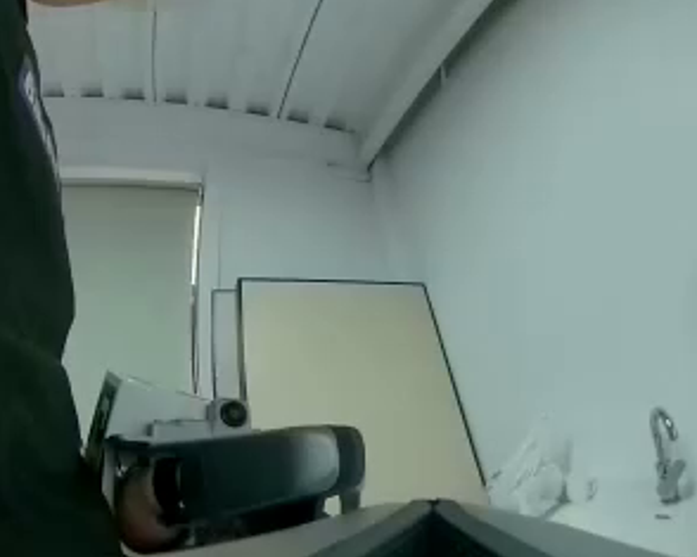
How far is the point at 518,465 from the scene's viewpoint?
35.41 inches

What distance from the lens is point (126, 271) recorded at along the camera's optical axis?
1784 mm

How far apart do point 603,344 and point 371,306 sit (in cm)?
102.9

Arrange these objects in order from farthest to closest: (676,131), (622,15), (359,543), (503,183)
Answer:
(503,183) → (622,15) → (676,131) → (359,543)

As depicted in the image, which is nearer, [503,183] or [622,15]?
[622,15]

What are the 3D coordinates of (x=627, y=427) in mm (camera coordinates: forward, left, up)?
(772, -794, -426)

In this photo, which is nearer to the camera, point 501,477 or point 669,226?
point 669,226

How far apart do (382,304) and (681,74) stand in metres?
1.462

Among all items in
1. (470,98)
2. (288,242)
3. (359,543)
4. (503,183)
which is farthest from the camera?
(288,242)

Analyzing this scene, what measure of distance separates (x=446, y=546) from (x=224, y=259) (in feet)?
6.156

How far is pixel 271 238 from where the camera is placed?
77.01 inches

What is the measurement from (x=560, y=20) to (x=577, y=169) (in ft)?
2.136

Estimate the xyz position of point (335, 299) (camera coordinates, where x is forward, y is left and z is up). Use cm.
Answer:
(164.6, 6.1, -9.5)

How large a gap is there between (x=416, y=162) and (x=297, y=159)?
74.2cm

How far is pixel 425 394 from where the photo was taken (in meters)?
1.488

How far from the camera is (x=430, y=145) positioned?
1.853 meters

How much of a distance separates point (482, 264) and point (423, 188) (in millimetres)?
633

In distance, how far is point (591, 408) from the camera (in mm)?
895

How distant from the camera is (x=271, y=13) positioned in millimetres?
1530

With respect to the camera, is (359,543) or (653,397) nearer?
(359,543)

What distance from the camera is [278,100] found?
2059 millimetres

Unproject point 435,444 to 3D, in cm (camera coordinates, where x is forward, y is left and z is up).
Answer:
(136.1, -34.0, -69.2)

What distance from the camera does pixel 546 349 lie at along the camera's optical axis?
1.090 meters
